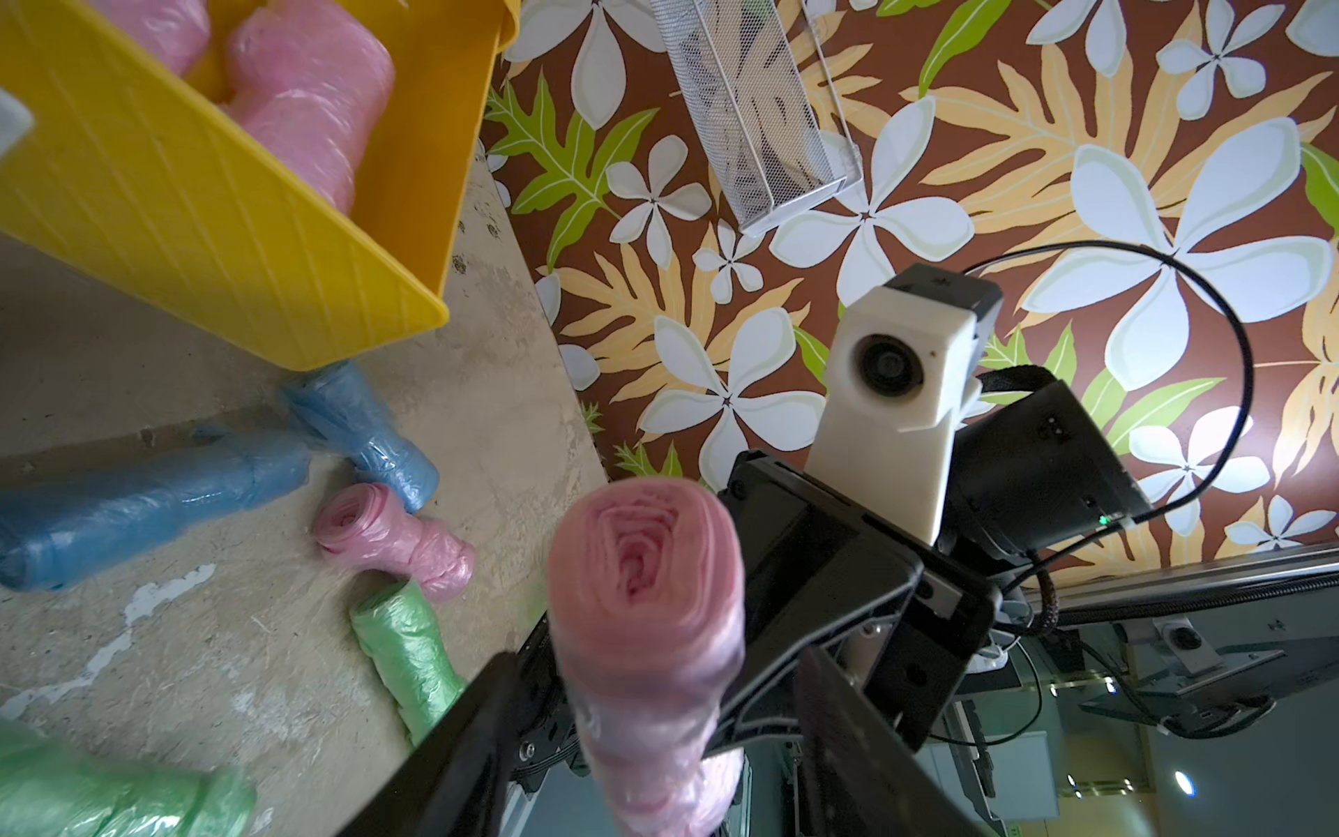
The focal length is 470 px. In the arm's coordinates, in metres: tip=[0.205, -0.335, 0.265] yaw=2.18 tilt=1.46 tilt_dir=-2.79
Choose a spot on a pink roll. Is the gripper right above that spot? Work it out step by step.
Pink roll: at (365, 530)
Going straight down, the gripper lands: left of the image
Offset right in the image ~ 0.049 m
Offset up in the image ~ 0.123 m
Image right, in the arm's axes = (cos(yaw), sin(yaw)) = (cos(2.18), sin(2.18)) = (-0.572, 0.820)
Image up, in the arm's axes = (-sin(yaw), cos(yaw)) = (-0.820, -0.572)
Move = offset right * image right + offset up * image up = 0.049 * (-0.572, 0.820) + 0.123 * (-0.820, -0.572) = (-0.129, -0.030) m
Goal = tip + move = (0.205, -0.335) + (-0.129, -0.030) = (0.076, -0.365) m
Length of the move = sqrt((-0.129)**2 + (-0.030)**2) = 0.132 m
Lined up (within 0.02 m)? 0.132 >= 0.02, so no
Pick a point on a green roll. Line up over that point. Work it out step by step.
Green roll: at (392, 620)
Going straight down, the gripper lands: left of the image
Offset right in the image ~ 0.093 m
Offset up in the image ~ 0.092 m
Image right, in the arm's axes = (cos(yaw), sin(yaw)) = (cos(2.18), sin(2.18)) = (-0.572, 0.820)
Image up, in the arm's axes = (-sin(yaw), cos(yaw)) = (-0.820, -0.572)
Move = offset right * image right + offset up * image up = 0.093 * (-0.572, 0.820) + 0.092 * (-0.820, -0.572) = (-0.129, 0.024) m
Goal = tip + move = (0.205, -0.335) + (-0.129, 0.024) = (0.076, -0.311) m
Length of the move = sqrt((-0.129)**2 + 0.024**2) = 0.131 m
Lined up before moving (within 0.02 m)? 0.131 >= 0.02, so no
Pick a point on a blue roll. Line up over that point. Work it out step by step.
Blue roll: at (239, 466)
Going straight down, the gripper lands: left of the image
Offset right in the image ~ -0.021 m (as if seen from straight overhead; perspective puts the point's pixel right of the landing spot)
Offset up in the image ~ 0.115 m
Image right, in the arm's axes = (cos(yaw), sin(yaw)) = (cos(2.18), sin(2.18)) = (-0.572, 0.820)
Image up, in the arm's axes = (-sin(yaw), cos(yaw)) = (-0.820, -0.572)
Move = offset right * image right + offset up * image up = -0.021 * (-0.572, 0.820) + 0.115 * (-0.820, -0.572) = (-0.082, -0.083) m
Goal = tip + move = (0.205, -0.335) + (-0.082, -0.083) = (0.123, -0.418) m
Length of the move = sqrt((-0.082)**2 + (-0.083)**2) = 0.117 m
Lined up before moving (within 0.02 m)? 0.117 >= 0.02, so no
